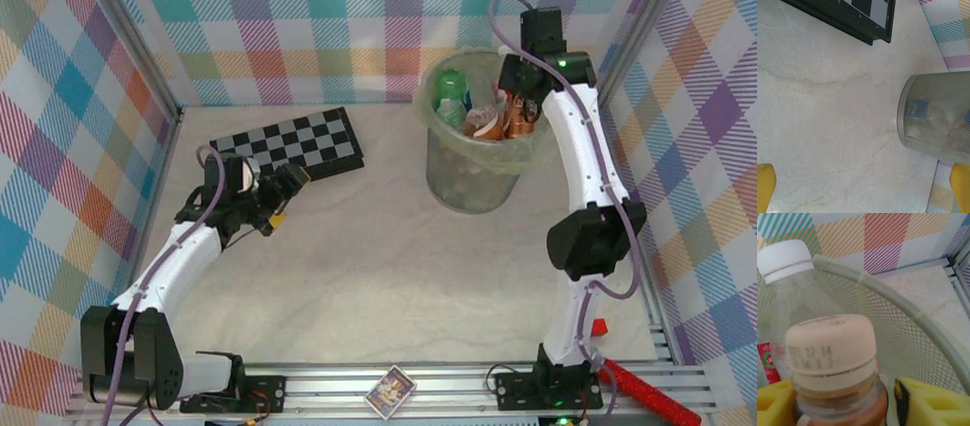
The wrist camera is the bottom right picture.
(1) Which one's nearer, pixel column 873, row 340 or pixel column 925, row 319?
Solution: pixel column 873, row 340
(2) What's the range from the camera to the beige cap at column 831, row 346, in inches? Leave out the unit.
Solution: 2
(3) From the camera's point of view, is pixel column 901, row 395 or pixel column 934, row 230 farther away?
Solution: pixel column 934, row 230
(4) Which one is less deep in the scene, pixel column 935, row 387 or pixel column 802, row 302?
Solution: pixel column 935, row 387
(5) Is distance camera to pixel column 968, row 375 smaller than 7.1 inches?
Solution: Yep.
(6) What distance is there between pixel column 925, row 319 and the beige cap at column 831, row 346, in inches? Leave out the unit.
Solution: 3
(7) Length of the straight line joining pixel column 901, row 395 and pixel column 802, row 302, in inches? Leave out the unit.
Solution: 3
